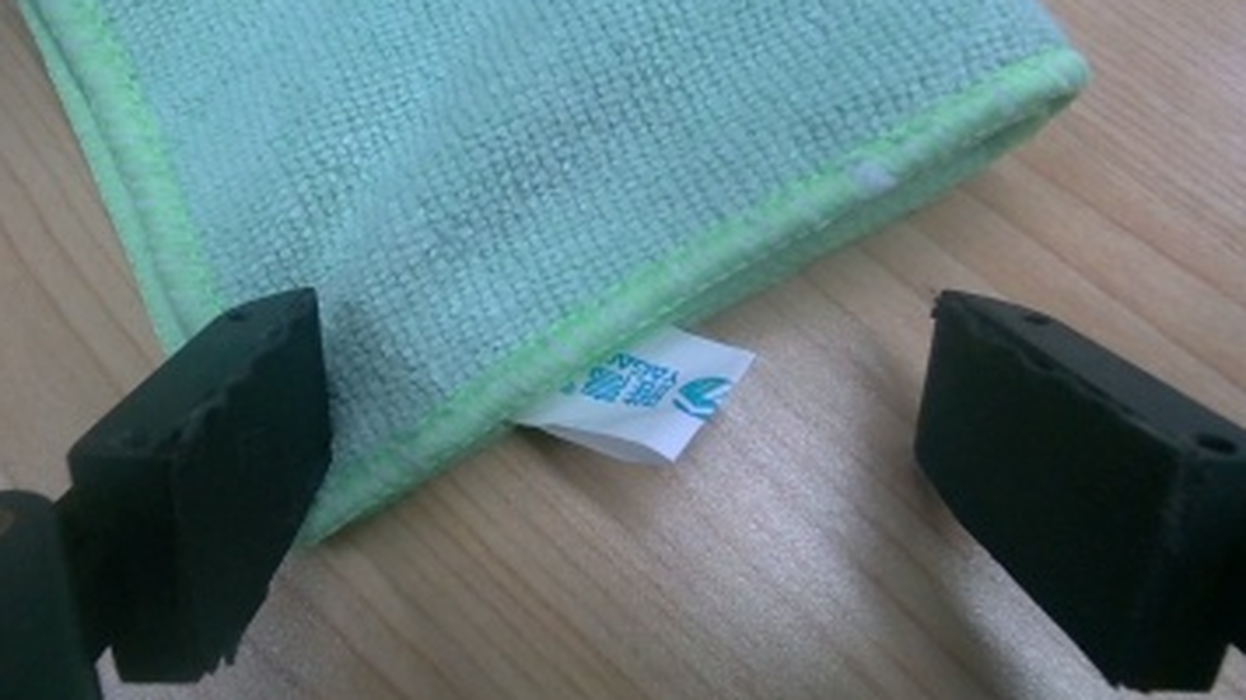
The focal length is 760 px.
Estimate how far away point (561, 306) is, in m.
0.089
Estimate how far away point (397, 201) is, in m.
0.095
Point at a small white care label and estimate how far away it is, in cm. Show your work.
Position in the image: (628, 411)
Endpoints: (612, 354), (678, 458)
Span in the image = √((678 − 612)² + (458 − 354)²) = 123 px
True span ≈ 1.4 cm
Distance from the camera = focal length × true span ÷ span in the image = 760 × 1.4 ÷ 123 = 8.7 cm
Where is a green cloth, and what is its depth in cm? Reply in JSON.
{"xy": [516, 106], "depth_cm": 9.5}
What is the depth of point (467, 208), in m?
0.093
